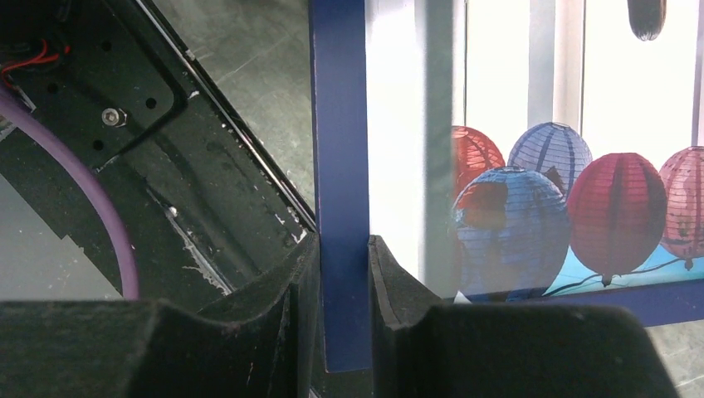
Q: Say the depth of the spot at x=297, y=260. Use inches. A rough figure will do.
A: 4
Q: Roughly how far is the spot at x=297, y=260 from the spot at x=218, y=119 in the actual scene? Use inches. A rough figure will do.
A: 6
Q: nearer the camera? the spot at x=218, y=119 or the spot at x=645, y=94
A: spot at x=645, y=94
